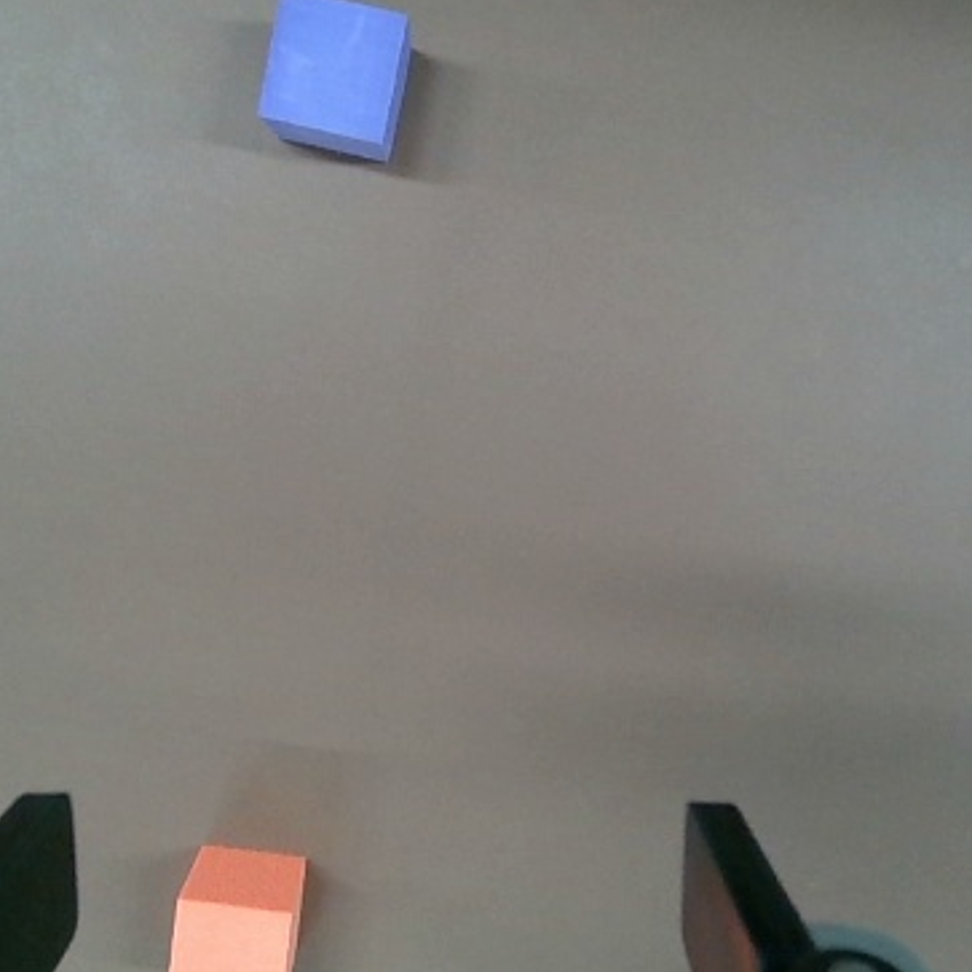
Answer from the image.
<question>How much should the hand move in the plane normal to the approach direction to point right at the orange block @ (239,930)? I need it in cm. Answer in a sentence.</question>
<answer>To line the gripper up with the orange block @ (239,930) in its own frame, it should move 9.8 centimeters to the left and 23.3 centimeters down.</answer>
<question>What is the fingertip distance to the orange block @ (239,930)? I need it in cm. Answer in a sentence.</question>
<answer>The gap is 42.8 centimeters.</answer>
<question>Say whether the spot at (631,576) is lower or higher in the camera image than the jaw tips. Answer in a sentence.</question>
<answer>The spot at (631,576) is higher in the camera image.</answer>
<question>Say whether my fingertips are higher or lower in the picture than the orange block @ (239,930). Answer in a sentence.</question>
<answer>In the picture, the fingertips appear higher than the orange block @ (239,930).</answer>
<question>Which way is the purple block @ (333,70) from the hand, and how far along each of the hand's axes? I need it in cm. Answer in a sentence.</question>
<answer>The purple block @ (333,70) is 4.3 centimeters to the left, 19.4 centimeters up and 33.9 centimeters forward.</answer>
